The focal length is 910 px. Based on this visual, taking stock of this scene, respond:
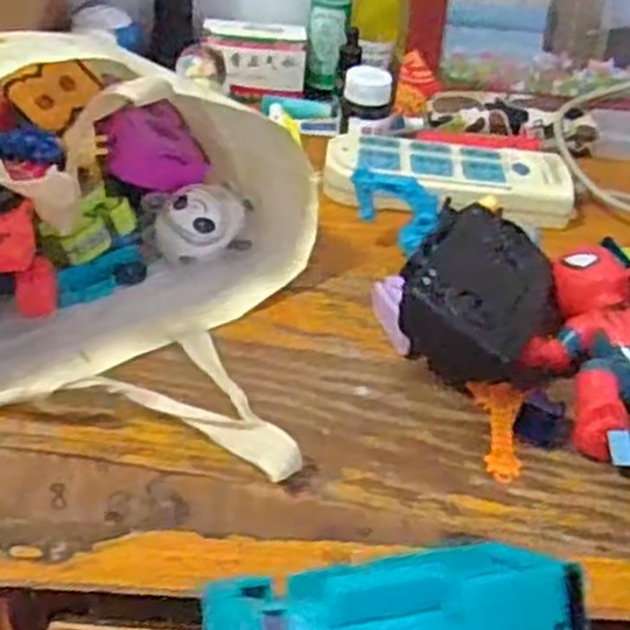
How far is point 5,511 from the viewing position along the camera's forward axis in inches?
18.42

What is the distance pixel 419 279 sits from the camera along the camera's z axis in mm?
530

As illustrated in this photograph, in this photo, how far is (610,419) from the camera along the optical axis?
51.7 centimetres

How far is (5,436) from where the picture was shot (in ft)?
1.649

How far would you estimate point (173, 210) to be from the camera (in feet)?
2.067

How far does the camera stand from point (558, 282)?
62.0cm

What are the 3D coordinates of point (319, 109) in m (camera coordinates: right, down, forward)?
(0.004, -0.197, 0.867)

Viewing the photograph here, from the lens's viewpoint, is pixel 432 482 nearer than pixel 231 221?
Yes

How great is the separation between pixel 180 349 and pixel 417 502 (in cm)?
17.8

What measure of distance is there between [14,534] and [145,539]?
0.066m

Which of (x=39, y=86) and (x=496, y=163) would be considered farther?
(x=496, y=163)

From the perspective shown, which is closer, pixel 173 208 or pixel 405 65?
pixel 173 208

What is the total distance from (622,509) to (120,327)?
12.78 inches

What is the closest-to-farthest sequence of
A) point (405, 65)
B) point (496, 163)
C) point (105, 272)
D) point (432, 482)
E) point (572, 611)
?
1. point (572, 611)
2. point (432, 482)
3. point (105, 272)
4. point (496, 163)
5. point (405, 65)

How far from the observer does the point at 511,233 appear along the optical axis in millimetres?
614

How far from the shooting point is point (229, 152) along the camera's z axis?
680mm

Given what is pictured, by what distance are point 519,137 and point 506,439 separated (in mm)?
379

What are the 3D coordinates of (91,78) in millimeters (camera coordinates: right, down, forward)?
(-160, -169, 648)

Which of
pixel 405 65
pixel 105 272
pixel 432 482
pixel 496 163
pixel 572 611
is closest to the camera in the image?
pixel 572 611

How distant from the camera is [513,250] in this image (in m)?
0.607

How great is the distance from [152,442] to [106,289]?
0.500 ft

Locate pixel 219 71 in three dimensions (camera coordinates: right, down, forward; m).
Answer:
(-0.087, -0.223, 0.829)

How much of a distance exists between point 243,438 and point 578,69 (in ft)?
1.941
